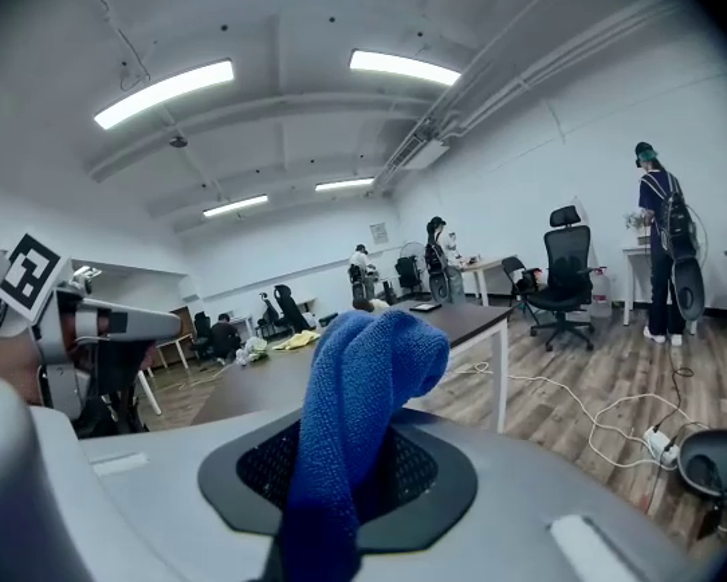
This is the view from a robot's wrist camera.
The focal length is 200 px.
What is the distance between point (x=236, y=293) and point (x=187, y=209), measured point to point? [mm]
~2119 mm
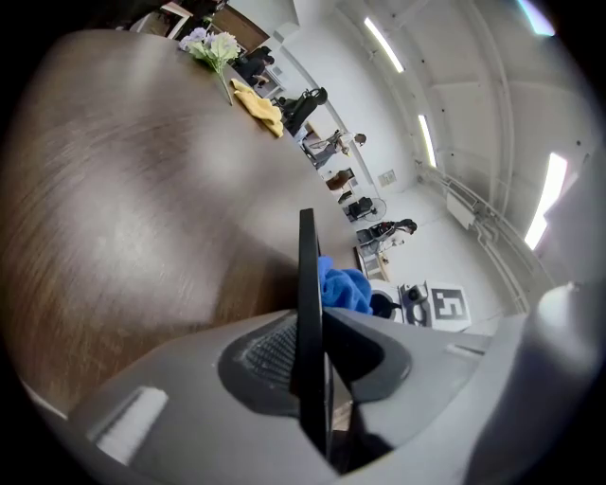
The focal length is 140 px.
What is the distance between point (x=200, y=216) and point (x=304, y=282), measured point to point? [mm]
~111 mm
